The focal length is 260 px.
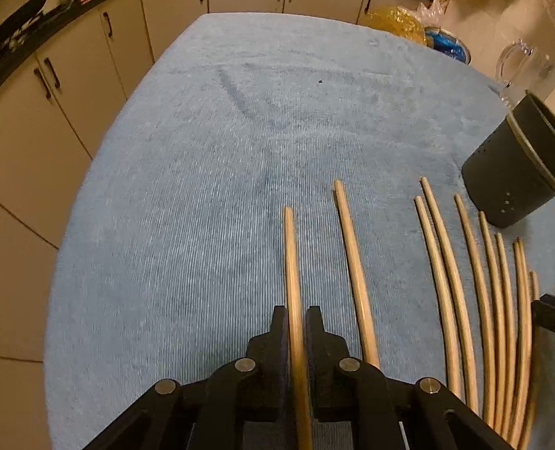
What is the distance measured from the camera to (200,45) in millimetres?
253

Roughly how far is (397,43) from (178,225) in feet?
1.413

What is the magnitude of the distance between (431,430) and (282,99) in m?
0.227

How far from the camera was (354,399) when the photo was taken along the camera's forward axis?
59mm

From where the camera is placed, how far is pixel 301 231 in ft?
0.478

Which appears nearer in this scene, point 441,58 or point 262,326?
point 262,326

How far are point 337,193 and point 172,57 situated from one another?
255 millimetres

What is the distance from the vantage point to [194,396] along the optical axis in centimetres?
6.2

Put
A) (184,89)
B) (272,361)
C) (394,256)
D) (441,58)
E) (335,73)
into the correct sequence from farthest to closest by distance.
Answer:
(441,58) → (335,73) → (184,89) → (394,256) → (272,361)

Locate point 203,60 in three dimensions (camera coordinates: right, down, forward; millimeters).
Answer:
(-83, -179, 232)

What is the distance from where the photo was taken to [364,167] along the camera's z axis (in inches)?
6.78

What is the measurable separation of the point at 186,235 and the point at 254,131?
9.0 cm

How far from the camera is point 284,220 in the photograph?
14.8 centimetres

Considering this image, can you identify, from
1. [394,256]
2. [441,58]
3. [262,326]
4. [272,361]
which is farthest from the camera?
[441,58]

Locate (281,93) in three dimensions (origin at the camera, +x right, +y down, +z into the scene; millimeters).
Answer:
(2, -116, 206)

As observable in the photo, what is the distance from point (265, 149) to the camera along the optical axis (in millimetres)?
173

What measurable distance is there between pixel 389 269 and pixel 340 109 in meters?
0.141

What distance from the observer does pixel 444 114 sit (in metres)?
0.226

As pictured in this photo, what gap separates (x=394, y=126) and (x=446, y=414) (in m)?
0.216

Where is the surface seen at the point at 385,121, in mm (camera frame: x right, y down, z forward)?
(92, -93, 201)

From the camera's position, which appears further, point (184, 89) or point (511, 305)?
point (184, 89)

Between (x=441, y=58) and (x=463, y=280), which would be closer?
(x=463, y=280)

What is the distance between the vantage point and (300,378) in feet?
0.344
